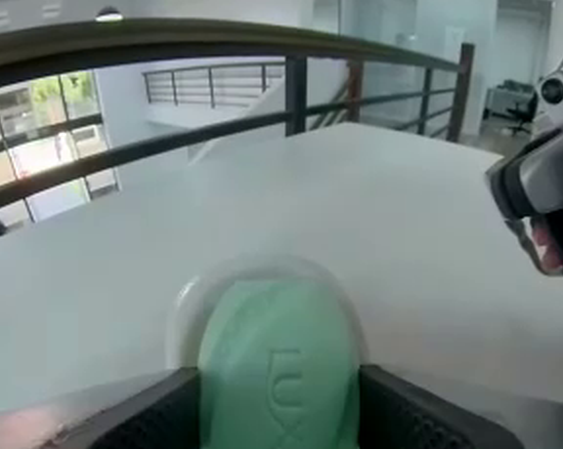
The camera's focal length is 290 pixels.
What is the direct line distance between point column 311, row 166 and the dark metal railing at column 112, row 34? 49.0 cm
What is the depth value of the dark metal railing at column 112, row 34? 47.2 cm
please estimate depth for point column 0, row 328 20.5 cm
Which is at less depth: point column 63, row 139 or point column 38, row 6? point column 38, row 6
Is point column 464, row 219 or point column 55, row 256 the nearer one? point column 55, row 256
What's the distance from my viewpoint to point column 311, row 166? 62.1 cm
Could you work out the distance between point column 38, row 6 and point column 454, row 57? 894.7 cm
